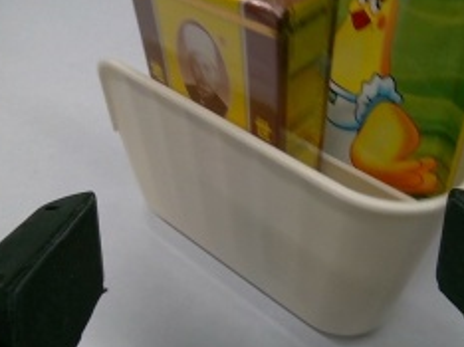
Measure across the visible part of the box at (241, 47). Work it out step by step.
Physical size ≈ 5.9 cm
Edges: (137, 17), (327, 73)
Size in pixels = √((327 − 137)² + (73 − 17)²) = 198 px
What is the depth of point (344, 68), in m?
0.14
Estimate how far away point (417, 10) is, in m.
0.12
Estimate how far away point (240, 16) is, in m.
0.10
